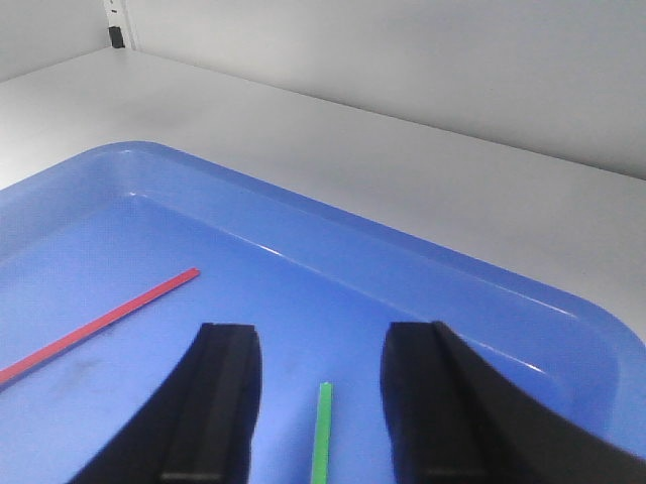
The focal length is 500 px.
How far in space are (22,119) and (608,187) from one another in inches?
18.32

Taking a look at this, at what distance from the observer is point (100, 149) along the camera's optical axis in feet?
1.044

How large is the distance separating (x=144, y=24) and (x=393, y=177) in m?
0.375

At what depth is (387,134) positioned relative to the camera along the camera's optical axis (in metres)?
0.401

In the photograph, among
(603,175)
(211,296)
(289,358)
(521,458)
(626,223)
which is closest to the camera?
(521,458)

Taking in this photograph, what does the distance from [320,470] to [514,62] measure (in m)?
0.302

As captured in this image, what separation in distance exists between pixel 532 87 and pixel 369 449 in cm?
28.2

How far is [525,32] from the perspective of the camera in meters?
0.343

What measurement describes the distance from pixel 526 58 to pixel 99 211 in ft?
0.992

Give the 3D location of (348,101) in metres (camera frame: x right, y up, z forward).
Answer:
(0.025, 0.114, 0.455)

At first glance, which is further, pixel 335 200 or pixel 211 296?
pixel 335 200

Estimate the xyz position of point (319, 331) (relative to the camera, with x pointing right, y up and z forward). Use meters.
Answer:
(-0.001, -0.050, 0.234)

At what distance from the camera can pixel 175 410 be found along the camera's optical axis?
84mm

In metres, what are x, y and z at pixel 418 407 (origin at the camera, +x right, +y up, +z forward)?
(0.016, -0.030, 0.083)

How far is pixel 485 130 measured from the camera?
15.56 inches

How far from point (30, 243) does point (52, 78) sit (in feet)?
1.002

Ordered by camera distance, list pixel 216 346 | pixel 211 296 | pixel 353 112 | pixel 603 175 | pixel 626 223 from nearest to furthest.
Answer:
pixel 216 346, pixel 211 296, pixel 626 223, pixel 603 175, pixel 353 112

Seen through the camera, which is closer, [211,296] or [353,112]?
[211,296]

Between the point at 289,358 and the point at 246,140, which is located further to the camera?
the point at 246,140

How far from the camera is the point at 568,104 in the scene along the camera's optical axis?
0.350m

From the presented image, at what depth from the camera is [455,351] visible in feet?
0.311

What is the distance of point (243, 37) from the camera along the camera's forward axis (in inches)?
19.22

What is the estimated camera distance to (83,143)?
0.398 metres
